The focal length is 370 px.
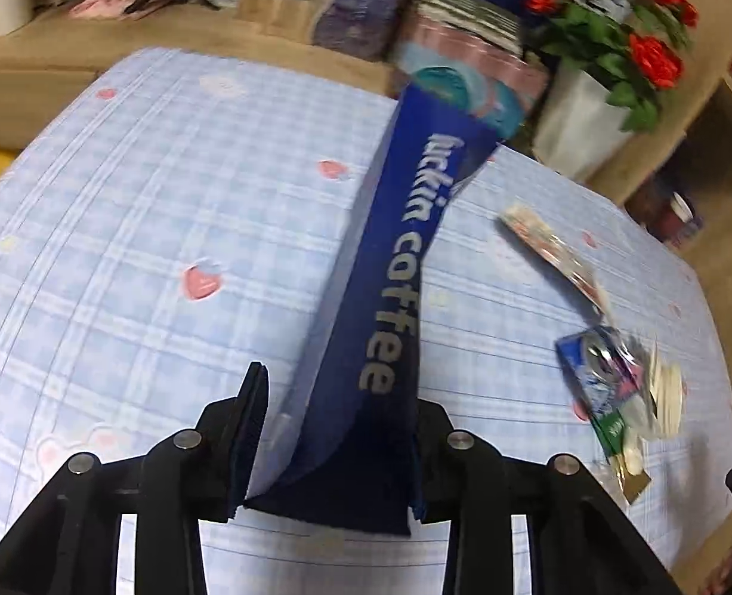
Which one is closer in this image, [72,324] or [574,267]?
[72,324]

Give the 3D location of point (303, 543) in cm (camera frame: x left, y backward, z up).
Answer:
(2.9, -16.3, -13.3)

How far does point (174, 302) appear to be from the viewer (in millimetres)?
204

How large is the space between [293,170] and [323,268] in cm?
10.2

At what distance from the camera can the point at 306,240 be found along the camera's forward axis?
26.3cm

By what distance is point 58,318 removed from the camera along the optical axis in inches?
6.58

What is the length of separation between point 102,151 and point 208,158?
10.0cm

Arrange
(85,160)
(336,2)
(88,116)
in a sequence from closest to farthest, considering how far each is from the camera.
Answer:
(85,160) → (88,116) → (336,2)

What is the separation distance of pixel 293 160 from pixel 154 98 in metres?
0.174

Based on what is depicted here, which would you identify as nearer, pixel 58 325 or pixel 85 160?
pixel 58 325

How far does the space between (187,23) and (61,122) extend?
385mm

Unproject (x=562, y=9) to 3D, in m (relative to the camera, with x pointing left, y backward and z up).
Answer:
(-0.294, -0.338, 0.388)

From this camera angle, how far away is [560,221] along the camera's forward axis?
418 millimetres

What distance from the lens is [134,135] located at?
0.848 ft

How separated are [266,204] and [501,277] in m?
0.213

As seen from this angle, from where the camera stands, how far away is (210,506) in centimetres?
6.0

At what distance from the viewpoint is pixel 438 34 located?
0.370 metres

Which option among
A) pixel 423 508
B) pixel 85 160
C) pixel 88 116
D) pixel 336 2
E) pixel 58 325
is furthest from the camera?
pixel 336 2

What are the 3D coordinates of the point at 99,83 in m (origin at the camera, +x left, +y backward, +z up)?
(0.295, -0.280, 0.241)

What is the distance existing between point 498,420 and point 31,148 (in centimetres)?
46.2

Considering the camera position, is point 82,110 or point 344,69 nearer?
point 82,110

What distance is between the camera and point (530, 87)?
405mm

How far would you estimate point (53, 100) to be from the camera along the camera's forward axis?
38.8 cm
